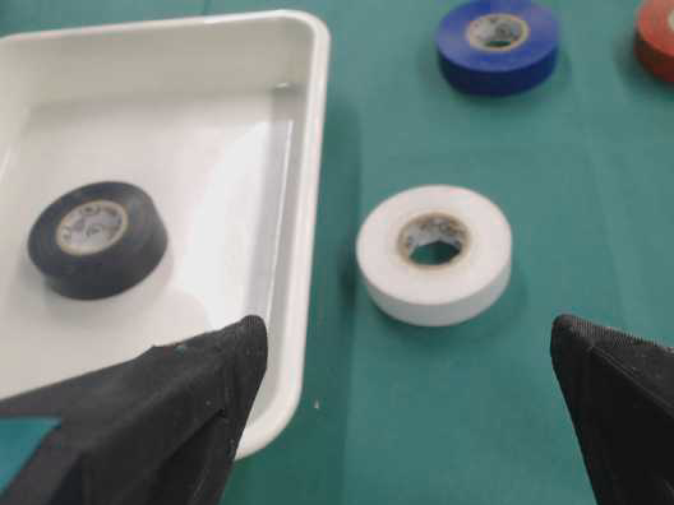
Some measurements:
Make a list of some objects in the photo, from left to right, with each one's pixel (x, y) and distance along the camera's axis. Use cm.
1. black tape roll: [97, 240], 41.9 cm
2. white plastic tray: [218, 119], 49.4 cm
3. white tape roll: [437, 255], 41.4 cm
4. blue tape roll: [486, 47], 48.6 cm

